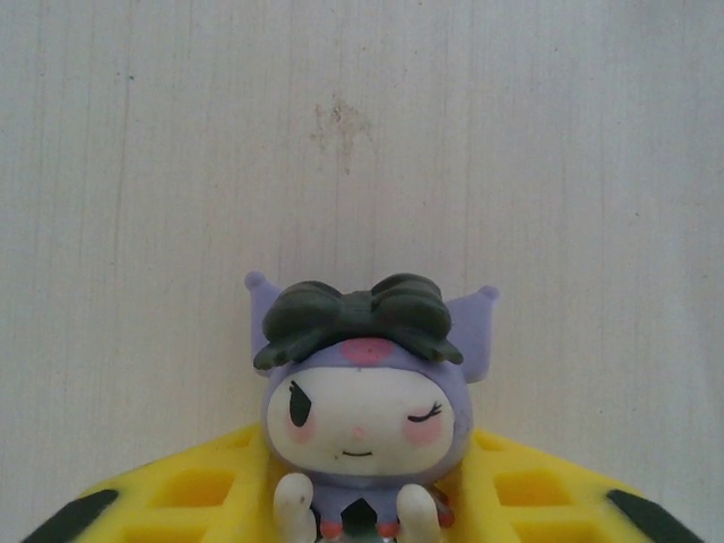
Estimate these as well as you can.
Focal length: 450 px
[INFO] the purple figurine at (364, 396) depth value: 0.066 meters
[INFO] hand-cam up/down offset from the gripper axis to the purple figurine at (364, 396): up 0.027 meters
